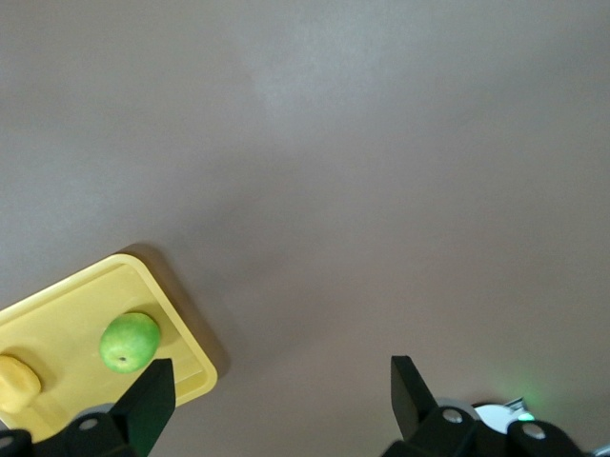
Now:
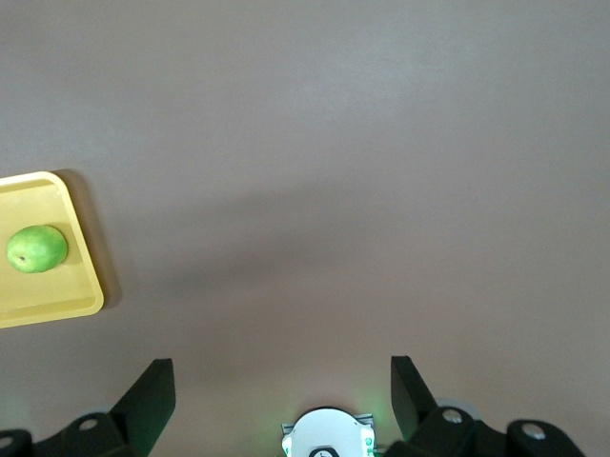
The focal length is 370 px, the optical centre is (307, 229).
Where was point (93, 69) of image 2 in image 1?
[136, 122]
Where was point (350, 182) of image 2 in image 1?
[454, 163]
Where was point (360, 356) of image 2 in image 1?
[499, 342]
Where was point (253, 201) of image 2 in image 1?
[352, 215]
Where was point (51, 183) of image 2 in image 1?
[123, 264]
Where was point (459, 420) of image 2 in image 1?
on the gripper
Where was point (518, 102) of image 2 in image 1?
out of view
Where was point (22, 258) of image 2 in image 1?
[122, 359]
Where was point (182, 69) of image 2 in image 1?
[239, 92]
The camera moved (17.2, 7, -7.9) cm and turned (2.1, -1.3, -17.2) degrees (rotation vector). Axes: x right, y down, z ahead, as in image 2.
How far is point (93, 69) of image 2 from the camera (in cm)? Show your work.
Same point in image 1: (136, 122)
Lens distortion: small
Without the rotation = (136, 122) rotated by (-2.1, 1.3, 17.2) degrees = (184, 94)
Disparity in x = 184 - 93 = 91 px
Pixels from centre = 184 - 307 = -123 px
Depth = (focal length * move right - pixels from centre * move ahead) / disparity = (370 * 17.2 - (-123) * (-7.9)) / 91 = (6364 - 971.7) / 91 = 5392.3 / 91 = 59.3 cm
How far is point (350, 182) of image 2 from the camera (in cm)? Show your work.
Same point in image 1: (454, 163)
Lens distortion: small
Without the rotation = (454, 163) rotated by (-2.1, 1.3, 17.2) degrees = (474, 224)
Disparity in x = 474 - 350 = 124 px
Pixels from centre = 474 - 307 = 167 px
Depth = (focal length * move right - pixels from centre * move ahead) / disparity = (370 * 17.2 - 167 * (-7.9)) / 124 = (6364 - (-1319.3)) / 124 = 7683.3 / 124 = 62.0 cm
